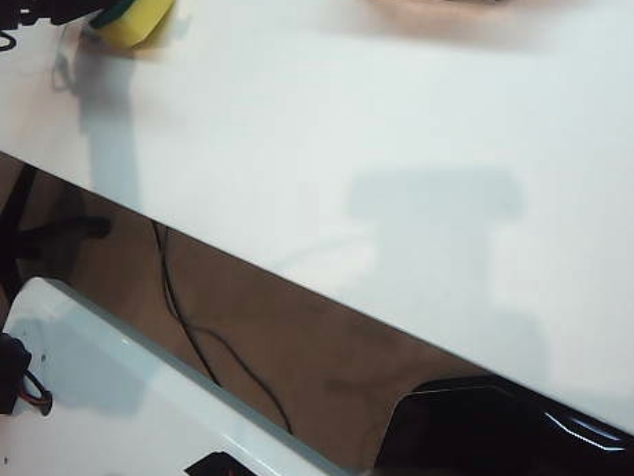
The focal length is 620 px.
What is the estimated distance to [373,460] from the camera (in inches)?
46.27

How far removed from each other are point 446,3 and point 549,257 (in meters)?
0.152

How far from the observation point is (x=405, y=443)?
3.337 feet

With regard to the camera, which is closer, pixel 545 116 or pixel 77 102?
pixel 545 116

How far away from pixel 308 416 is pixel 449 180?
103.6cm

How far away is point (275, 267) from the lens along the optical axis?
1.256 feet

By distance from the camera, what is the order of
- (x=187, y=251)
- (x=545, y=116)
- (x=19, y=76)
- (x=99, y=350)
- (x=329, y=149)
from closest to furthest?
(x=545, y=116) → (x=329, y=149) → (x=99, y=350) → (x=19, y=76) → (x=187, y=251)

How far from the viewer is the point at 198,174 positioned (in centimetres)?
44.2

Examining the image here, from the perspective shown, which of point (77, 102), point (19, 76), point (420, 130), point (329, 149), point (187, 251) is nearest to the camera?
point (420, 130)

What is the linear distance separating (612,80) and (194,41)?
0.303 meters

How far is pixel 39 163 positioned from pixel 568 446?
759 millimetres

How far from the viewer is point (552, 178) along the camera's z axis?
29.2 cm

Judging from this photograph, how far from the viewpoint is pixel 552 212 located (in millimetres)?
289

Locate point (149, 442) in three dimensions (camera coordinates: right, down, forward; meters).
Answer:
(-0.115, 0.140, 0.426)

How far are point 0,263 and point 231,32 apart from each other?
184.3 centimetres

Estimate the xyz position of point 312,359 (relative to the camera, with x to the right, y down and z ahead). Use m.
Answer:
(-0.009, 0.254, 1.299)

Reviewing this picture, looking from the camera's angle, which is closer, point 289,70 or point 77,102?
point 289,70

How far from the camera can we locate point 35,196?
2084mm

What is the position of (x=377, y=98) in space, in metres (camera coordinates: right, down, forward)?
(0.035, -0.080, 0.360)

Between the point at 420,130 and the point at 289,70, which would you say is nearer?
the point at 420,130

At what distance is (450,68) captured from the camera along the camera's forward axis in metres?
0.335

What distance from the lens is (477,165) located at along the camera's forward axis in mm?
316

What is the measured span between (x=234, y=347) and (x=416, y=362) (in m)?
0.465
